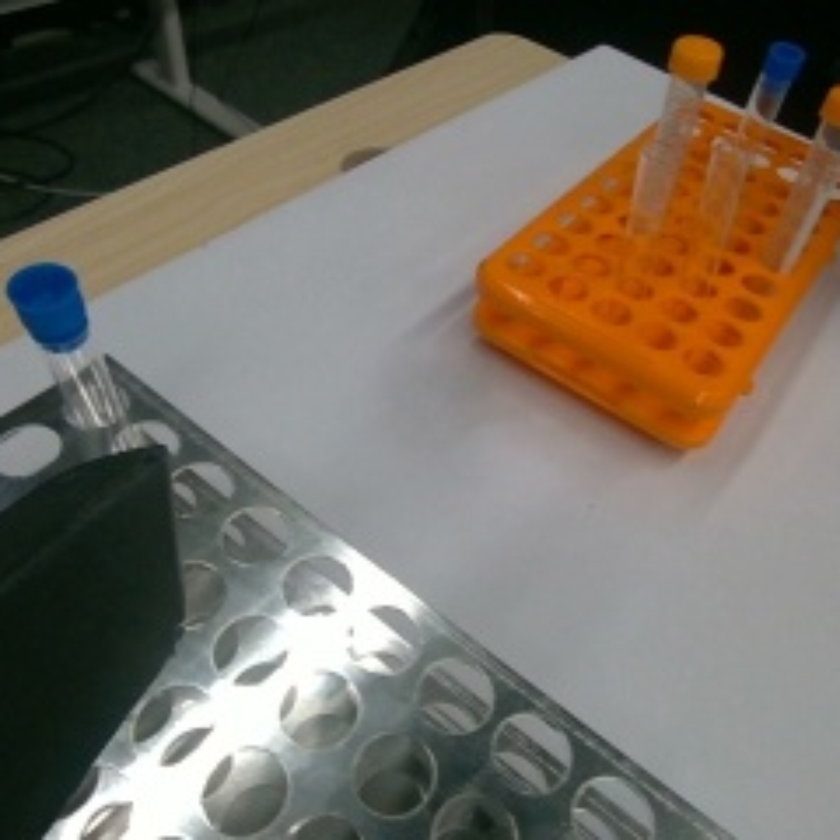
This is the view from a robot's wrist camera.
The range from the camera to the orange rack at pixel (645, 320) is 12.9 inches.
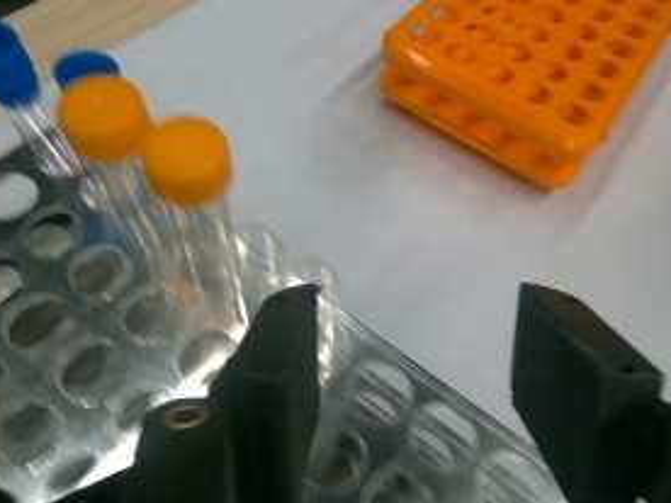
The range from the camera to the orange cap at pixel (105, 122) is 5.0 inches.
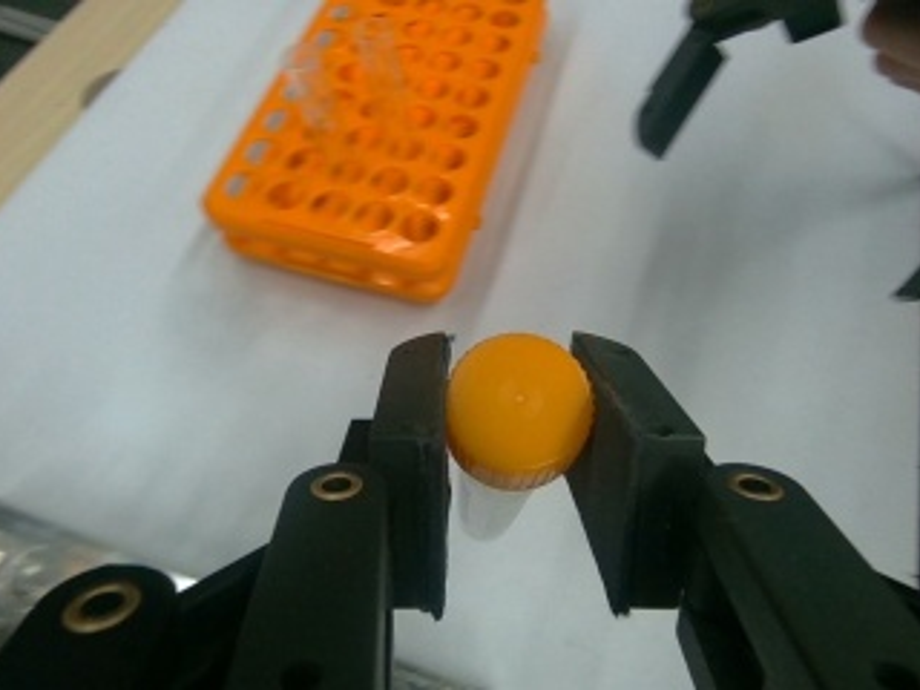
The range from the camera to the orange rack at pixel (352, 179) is 12.3 inches.
